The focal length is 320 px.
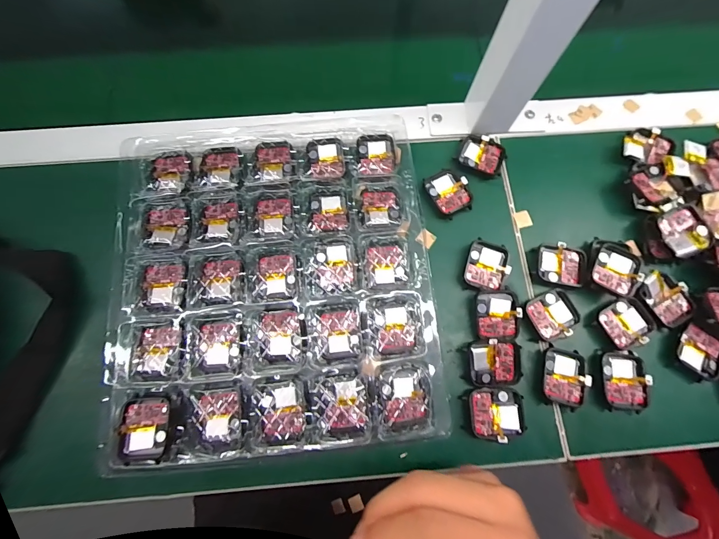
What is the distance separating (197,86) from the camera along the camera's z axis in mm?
438

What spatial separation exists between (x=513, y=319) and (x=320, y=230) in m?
0.182

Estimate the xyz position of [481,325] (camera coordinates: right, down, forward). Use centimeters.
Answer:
(10.4, 4.8, 28.0)

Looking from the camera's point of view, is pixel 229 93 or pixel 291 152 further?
pixel 229 93

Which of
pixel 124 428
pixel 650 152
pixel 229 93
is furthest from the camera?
pixel 229 93

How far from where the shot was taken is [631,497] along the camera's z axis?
89.8cm

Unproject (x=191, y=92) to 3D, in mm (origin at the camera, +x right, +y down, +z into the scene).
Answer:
(-223, -235, 422)

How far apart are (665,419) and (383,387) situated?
0.780ft

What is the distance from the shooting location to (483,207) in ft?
1.033

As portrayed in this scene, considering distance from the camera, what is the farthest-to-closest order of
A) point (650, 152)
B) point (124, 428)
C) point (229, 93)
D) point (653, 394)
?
point (229, 93), point (650, 152), point (653, 394), point (124, 428)

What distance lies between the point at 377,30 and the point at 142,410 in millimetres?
834

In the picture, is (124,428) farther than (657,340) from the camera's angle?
No

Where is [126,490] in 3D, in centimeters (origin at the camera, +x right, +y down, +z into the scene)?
(-17.7, 16.8, 24.6)

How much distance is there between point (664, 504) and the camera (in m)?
0.883

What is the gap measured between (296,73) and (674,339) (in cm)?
72.7

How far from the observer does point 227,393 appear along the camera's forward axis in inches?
10.11

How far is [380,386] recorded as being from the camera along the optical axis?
25.8 cm

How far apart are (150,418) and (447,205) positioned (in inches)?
11.90

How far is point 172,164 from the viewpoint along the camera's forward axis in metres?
0.302

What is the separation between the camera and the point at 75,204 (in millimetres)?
342

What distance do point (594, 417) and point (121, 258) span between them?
1.360 ft

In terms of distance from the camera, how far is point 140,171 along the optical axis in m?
0.291

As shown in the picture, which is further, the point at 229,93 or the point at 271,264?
the point at 229,93
